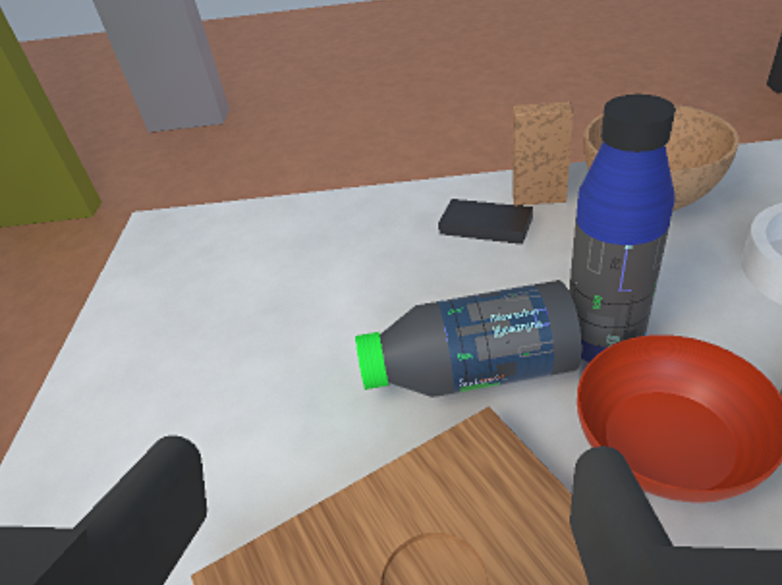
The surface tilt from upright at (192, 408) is 90°.
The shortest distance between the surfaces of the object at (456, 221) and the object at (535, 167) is 1.4cm.
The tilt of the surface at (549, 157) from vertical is 0°.
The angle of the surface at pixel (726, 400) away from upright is 43°.
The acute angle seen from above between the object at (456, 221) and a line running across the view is 21°.
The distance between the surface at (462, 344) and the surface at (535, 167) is 20.3cm.
